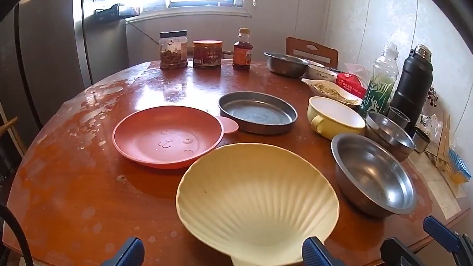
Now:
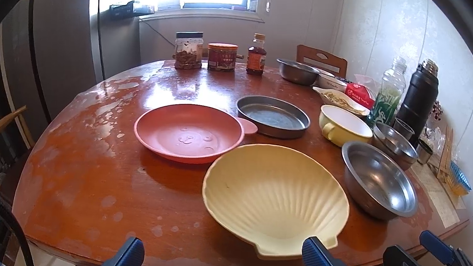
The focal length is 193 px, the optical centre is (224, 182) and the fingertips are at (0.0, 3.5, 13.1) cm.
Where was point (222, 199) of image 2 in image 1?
[198, 206]
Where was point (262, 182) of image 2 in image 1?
[244, 184]
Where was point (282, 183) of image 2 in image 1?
[266, 184]
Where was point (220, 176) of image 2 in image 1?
[197, 181]
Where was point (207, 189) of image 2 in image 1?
[181, 197]
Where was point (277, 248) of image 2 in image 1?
[258, 258]
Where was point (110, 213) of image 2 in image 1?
[90, 225]
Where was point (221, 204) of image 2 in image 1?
[198, 212]
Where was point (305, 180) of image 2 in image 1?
[292, 179]
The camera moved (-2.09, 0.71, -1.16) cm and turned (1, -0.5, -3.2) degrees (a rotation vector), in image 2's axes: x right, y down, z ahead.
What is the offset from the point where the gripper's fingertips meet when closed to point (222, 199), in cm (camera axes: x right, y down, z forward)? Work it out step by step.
In image 1: (198, 206)
Lens distortion: small
Without the rotation = (198, 206) rotated by (-1, 0.5, 3.2) degrees = (198, 208)
Shift in x = 198 - 222 = -24 px
Pixels from centre = 198 - 224 = -26 px
Depth = (focal length * move right - pixels from centre * move ahead) / shift = (193 * (-2.09) - (-26) * (-1.16)) / (-24) = (-403.37 - 30.16) / (-24) = -433.53 / (-24) = 18.1 cm
Right of the camera = (x - centre x) * depth / focal length = (222 - 224) * 18.1 / 193 = -0.2 cm
Down from the camera = (y - centre y) * depth / focal length = (199 - 182) * 18.1 / 193 = 1.6 cm
Offset = (right, down, depth) - fingertips = (-0.2, 1.6, 18.1) - (0.0, 3.5, 13.1) = (-0.2, -1.9, 5.0) cm
If I closed now, would that point be between the fingertips? no
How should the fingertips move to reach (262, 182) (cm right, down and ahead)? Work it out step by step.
In image 1: (244, 184)
Lens distortion: small
Without the rotation = (244, 184) rotated by (-1, 0.5, 3.2) degrees = (245, 189)
Shift in x = 245 - 262 = -17 px
Pixels from centre = 245 - 224 = 21 px
Depth = (focal length * move right - pixels from centre * move ahead) / shift = (193 * (-2.09) - 21 * (-1.16)) / (-17) = (-403.37 - (-24.36)) / (-17) = -379.01 / (-17) = 22.3 cm
Right of the camera = (x - centre x) * depth / focal length = (262 - 224) * 22.3 / 193 = 4.4 cm
Down from the camera = (y - centre y) * depth / focal length = (182 - 182) * 22.3 / 193 = 0.0 cm
Offset = (right, down, depth) - fingertips = (4.4, 0.0, 22.3) - (0.0, 3.5, 13.1) = (4.4, -3.5, 9.2) cm
If I closed now, would that point be between the fingertips? no
